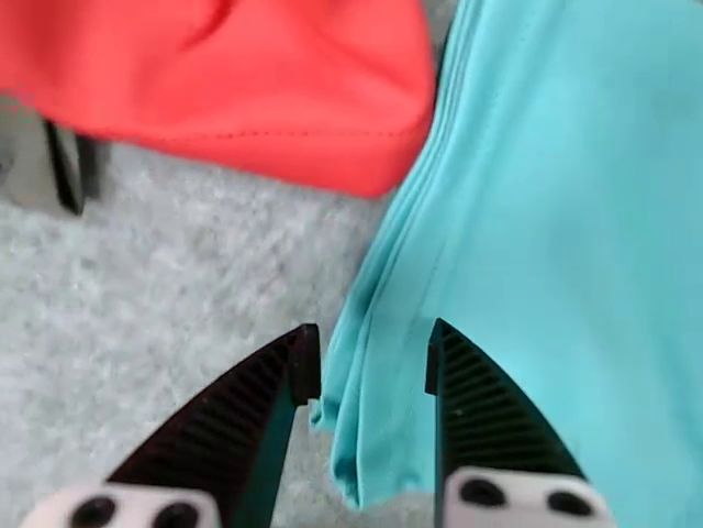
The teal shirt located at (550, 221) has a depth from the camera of 132 mm.
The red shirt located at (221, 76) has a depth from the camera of 100 mm.
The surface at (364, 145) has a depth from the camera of 106 mm.
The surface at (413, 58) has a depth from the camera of 98 mm.
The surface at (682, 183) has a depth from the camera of 127 mm.
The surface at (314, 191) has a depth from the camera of 129 mm.
